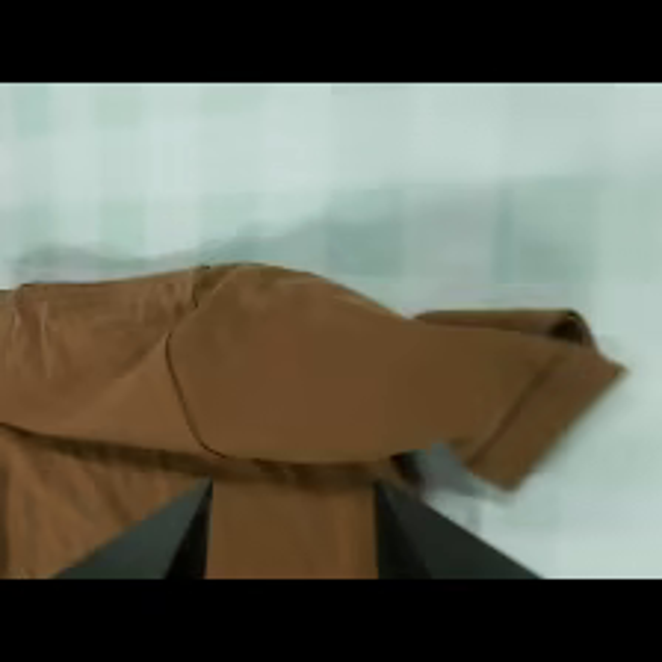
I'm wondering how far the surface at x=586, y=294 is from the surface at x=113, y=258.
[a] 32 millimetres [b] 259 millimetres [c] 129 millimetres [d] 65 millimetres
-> b
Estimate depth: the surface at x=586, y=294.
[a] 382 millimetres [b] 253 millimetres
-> b
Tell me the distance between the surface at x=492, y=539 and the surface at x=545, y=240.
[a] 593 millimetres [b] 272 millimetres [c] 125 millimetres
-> c
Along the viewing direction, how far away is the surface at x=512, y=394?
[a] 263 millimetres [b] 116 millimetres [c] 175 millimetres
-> a
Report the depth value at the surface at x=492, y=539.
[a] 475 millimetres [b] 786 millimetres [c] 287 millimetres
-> c
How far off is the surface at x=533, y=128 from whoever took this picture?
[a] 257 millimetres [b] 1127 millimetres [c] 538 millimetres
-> a
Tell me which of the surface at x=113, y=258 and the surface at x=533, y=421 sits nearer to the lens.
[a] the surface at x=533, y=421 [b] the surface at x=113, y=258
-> a
